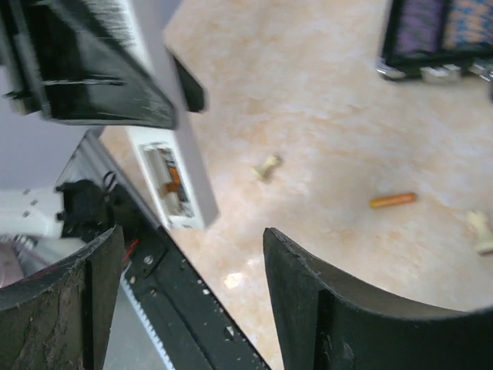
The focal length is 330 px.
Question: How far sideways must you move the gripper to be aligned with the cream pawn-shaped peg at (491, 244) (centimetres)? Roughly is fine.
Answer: About 26 cm right, I think.

